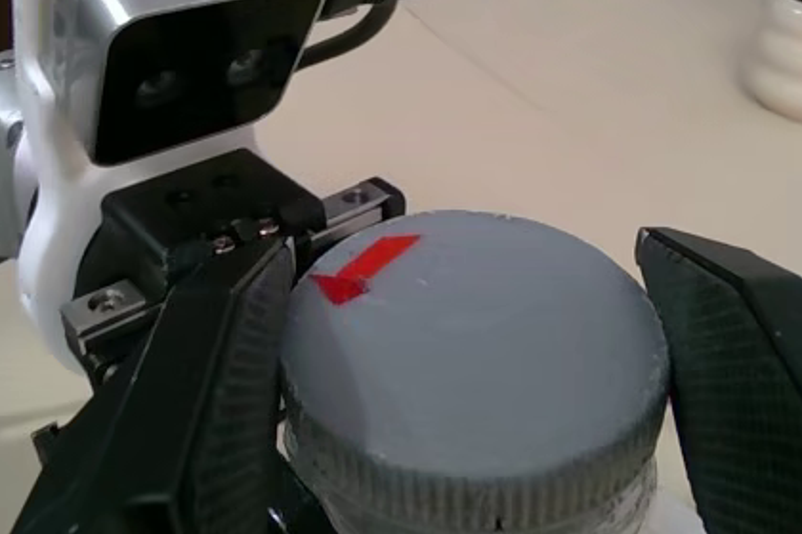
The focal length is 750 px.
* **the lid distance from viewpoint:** 87 mm
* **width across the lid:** 44 mm
